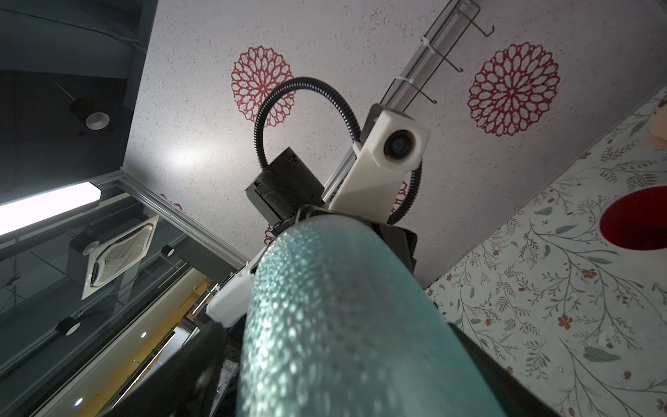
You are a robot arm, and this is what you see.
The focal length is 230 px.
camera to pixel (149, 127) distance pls Estimated at 0.670 m.
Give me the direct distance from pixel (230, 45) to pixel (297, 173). About 0.492 m, straight-line.
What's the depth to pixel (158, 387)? Around 0.062 m.
